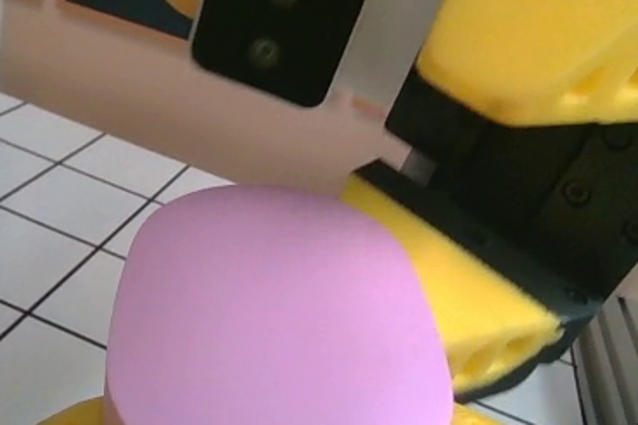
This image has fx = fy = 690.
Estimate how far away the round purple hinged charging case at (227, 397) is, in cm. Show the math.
Actual span ≈ 3.7 cm
Edge pixels: (106, 397), (452, 397)
Span in pixels = 452 − 106 = 346 px
Depth = focal length × actual span / span in pixels = 690 × 3.7 / 346 = 7.4 cm
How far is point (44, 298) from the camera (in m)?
0.487
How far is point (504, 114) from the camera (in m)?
0.087
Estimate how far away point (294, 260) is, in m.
0.087
